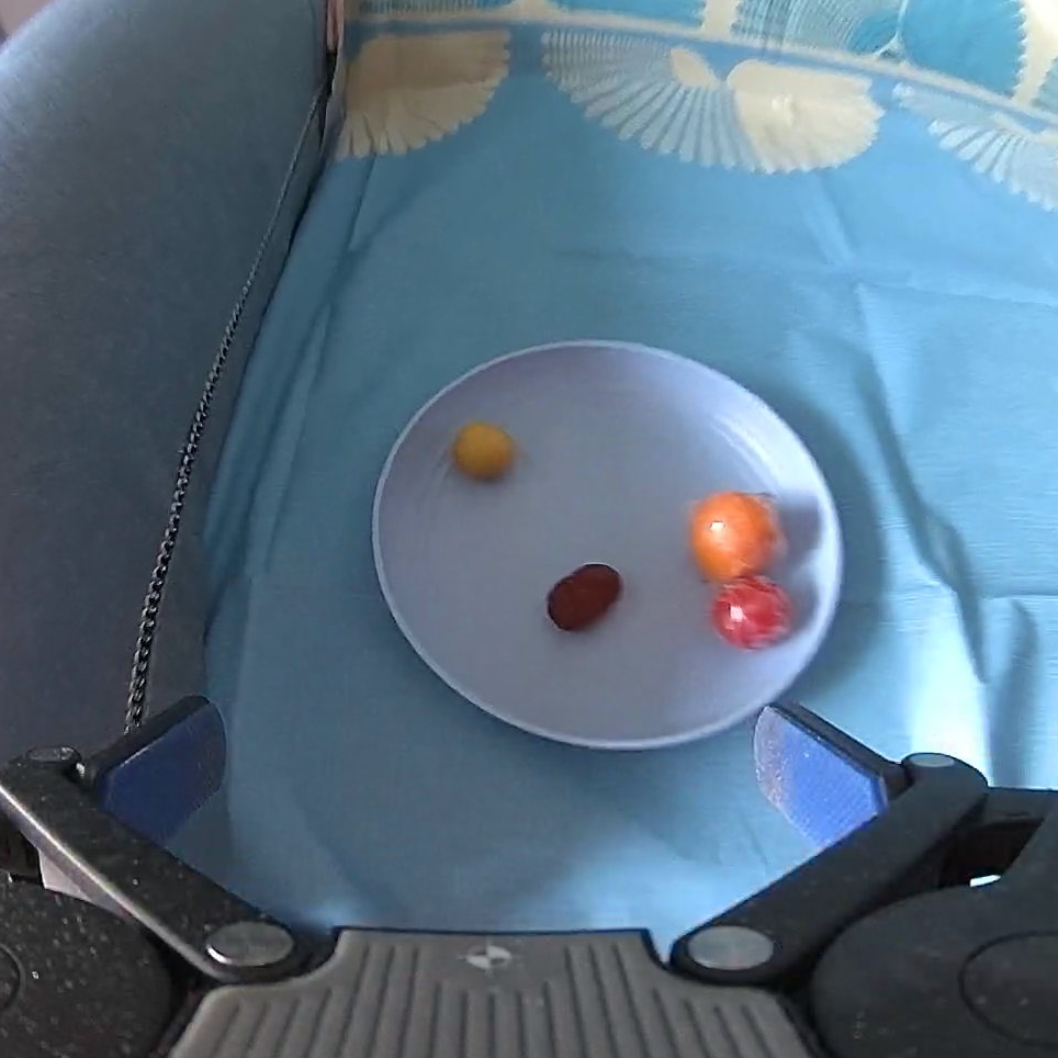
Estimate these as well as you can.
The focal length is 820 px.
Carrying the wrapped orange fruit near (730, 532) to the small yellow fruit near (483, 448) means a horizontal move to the left in the frame.
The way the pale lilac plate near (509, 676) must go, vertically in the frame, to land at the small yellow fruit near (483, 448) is up.
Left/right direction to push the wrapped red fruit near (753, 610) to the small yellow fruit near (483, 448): left.
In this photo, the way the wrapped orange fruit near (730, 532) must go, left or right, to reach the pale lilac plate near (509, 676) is left.
